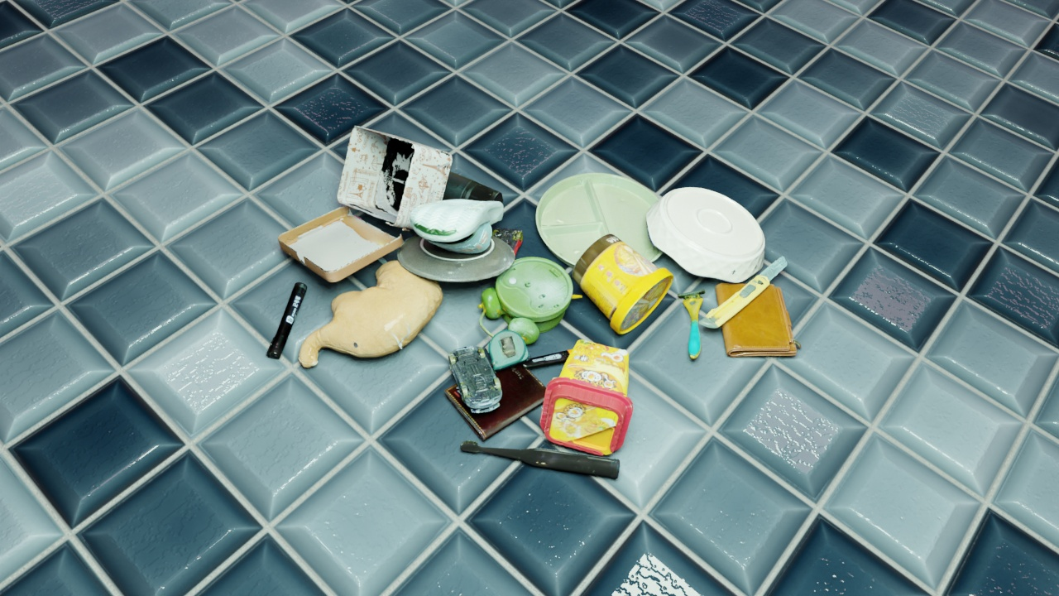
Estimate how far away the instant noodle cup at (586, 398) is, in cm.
103.2
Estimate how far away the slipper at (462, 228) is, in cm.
112.1
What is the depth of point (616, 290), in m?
1.082
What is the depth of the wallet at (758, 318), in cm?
117.0
